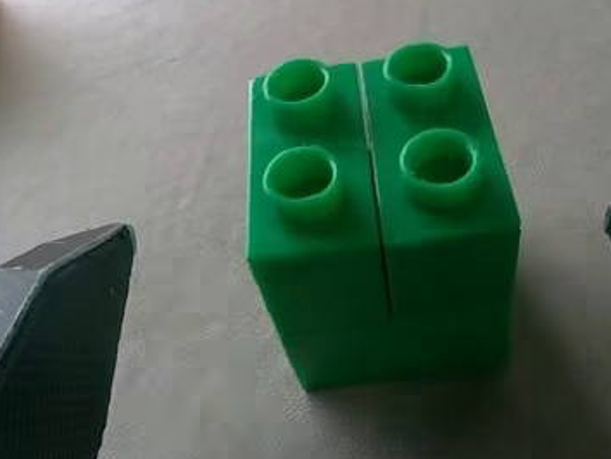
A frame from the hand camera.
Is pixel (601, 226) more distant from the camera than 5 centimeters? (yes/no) yes
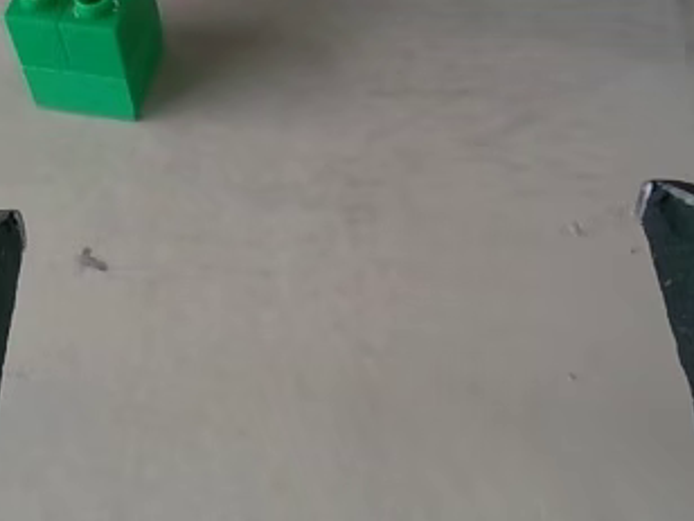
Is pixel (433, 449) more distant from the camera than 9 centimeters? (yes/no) yes
